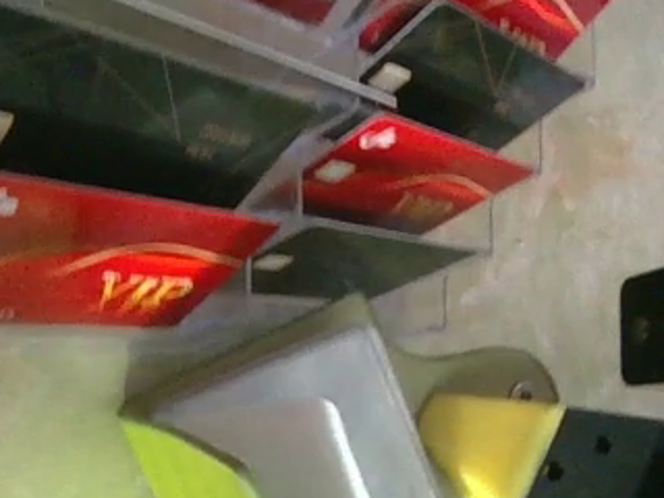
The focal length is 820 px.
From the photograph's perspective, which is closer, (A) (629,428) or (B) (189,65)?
(B) (189,65)

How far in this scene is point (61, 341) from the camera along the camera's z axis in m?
0.217

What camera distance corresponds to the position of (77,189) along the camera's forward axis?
166mm

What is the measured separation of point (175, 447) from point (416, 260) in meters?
0.112

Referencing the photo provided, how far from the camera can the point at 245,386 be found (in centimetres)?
21.4

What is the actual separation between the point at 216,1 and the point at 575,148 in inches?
13.98

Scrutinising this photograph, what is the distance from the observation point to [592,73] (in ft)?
1.769

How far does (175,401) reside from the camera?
21.2cm

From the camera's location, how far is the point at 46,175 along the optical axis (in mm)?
178

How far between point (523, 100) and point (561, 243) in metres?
0.220

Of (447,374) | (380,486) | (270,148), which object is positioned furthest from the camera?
(447,374)

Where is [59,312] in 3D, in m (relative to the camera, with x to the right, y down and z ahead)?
(-0.070, 0.016, 0.207)

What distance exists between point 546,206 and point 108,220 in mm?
324

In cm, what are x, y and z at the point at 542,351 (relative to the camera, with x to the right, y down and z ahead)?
(11.0, 5.4, 42.6)

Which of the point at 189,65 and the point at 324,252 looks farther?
the point at 324,252

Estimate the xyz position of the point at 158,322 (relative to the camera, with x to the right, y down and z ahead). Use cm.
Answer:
(-5.0, 2.1, 23.3)

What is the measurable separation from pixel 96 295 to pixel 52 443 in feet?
0.137

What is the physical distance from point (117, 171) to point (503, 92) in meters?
0.123

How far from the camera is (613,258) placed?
0.516 meters

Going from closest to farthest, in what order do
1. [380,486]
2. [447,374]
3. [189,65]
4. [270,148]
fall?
[189,65], [270,148], [380,486], [447,374]

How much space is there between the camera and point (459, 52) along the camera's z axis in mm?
228

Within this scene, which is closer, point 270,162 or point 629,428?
point 270,162

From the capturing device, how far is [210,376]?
0.221 m
